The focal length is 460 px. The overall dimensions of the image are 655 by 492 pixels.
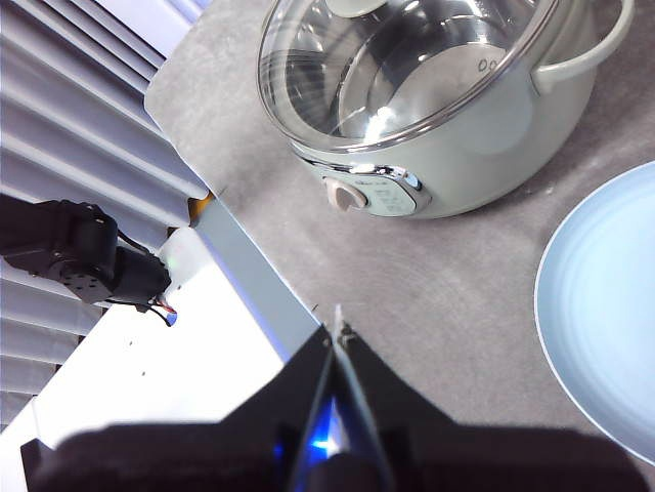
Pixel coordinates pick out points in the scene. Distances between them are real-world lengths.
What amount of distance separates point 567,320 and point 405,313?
0.123 metres

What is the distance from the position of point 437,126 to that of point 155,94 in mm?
590

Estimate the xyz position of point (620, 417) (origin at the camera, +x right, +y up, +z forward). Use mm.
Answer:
(175, -106, 284)

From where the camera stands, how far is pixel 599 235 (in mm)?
326

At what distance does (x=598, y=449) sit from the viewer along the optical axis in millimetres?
55

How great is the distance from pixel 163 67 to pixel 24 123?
67.9 cm

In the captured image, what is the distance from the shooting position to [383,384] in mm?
93

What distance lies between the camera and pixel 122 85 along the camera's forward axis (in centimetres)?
133.0

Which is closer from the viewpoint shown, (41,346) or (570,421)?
(570,421)

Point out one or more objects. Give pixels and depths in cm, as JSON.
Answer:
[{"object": "steamer", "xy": [450, 114], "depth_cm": 27.8}, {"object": "plate", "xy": [604, 309], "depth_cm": 31.2}]

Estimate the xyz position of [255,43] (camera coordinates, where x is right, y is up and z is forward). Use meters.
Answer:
(-0.111, 0.278, 0.641)

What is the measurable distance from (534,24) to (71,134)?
134.1cm

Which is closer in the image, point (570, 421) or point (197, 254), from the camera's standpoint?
point (570, 421)

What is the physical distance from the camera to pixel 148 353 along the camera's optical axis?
22.99 inches

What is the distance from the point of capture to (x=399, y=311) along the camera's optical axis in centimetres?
39.4

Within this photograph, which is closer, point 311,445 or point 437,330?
point 311,445

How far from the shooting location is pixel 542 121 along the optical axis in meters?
0.307

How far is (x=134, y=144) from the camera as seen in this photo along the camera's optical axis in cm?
143.2
